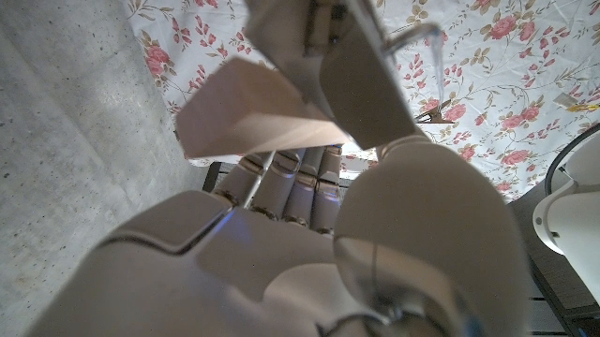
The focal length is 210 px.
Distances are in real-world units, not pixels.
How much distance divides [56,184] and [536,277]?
2.680 metres

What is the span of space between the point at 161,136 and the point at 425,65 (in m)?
1.061

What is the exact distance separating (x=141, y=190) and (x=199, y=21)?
0.647m

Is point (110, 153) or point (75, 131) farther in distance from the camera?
point (110, 153)

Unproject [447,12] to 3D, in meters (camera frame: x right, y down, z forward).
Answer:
(0.349, -0.367, 0.506)

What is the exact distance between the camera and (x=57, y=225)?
1.713ft

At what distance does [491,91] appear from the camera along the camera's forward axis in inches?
25.19

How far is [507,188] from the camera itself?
3.156 feet

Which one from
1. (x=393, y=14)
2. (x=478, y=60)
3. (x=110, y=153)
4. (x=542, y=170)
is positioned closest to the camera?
(x=393, y=14)

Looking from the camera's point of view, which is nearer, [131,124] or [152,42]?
[152,42]

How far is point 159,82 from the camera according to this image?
0.670 m

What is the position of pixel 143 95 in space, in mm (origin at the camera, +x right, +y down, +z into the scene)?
(-608, -285, 793)

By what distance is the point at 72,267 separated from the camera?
57.4cm

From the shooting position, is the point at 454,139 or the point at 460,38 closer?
the point at 460,38

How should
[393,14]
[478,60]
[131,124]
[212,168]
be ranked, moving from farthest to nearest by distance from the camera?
[212,168], [131,124], [478,60], [393,14]

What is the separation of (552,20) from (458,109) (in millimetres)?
252

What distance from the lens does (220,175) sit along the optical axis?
168.7 centimetres

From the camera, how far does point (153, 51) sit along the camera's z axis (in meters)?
0.600

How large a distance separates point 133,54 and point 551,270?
2.770 m

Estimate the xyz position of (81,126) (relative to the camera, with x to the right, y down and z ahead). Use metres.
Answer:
(-0.593, -0.121, 0.556)

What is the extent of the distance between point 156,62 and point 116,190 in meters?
0.419

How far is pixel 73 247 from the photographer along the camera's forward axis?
0.570 m

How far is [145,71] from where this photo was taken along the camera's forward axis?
31.27 inches
